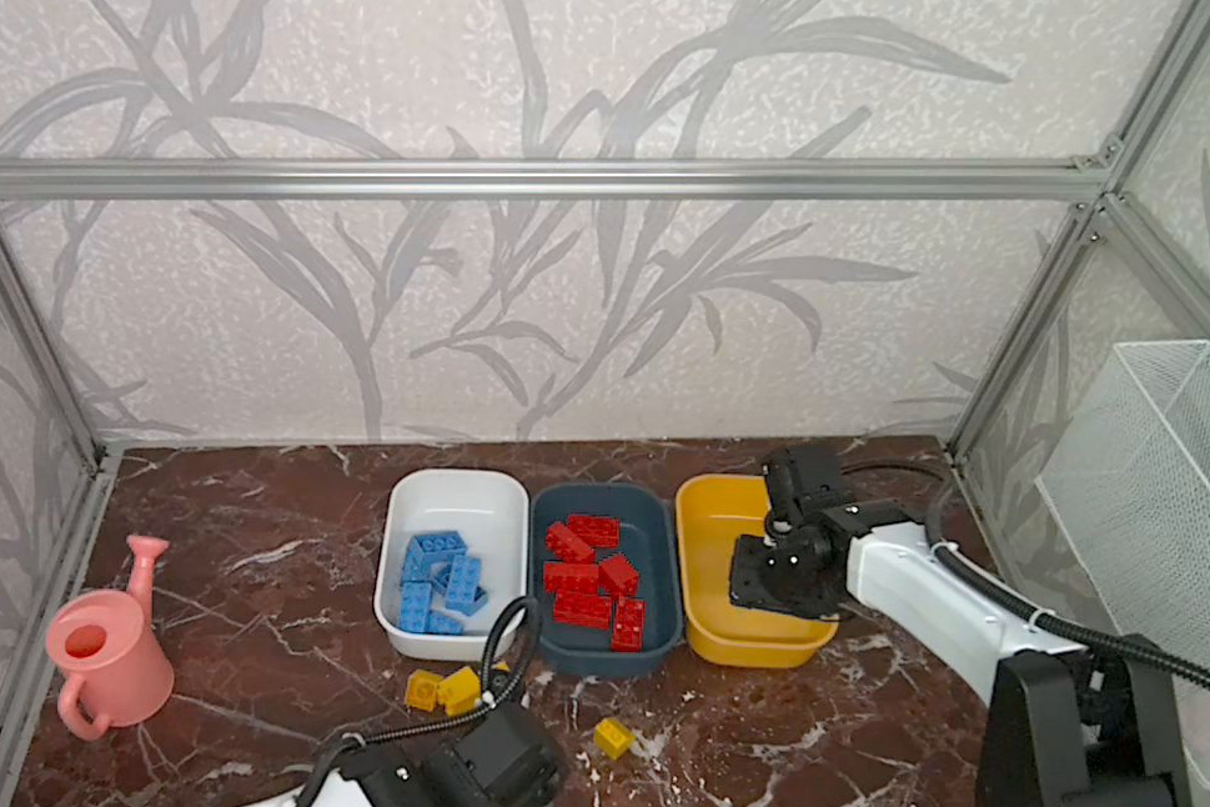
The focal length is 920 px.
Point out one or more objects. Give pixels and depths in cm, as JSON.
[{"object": "small red lego brick", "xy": [618, 575], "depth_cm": 106.1}, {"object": "teal rectangular container", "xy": [648, 520], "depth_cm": 109.1}, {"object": "pink watering can", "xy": [120, 675], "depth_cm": 89.1}]
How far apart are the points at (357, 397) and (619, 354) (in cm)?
34.7
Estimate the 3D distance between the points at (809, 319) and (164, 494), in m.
0.84
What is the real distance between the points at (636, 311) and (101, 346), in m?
0.66
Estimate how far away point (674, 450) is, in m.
1.24
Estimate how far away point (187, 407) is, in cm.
122.5
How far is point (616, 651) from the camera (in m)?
1.02
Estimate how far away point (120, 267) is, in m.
1.06
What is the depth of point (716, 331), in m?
1.15
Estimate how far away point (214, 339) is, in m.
1.15
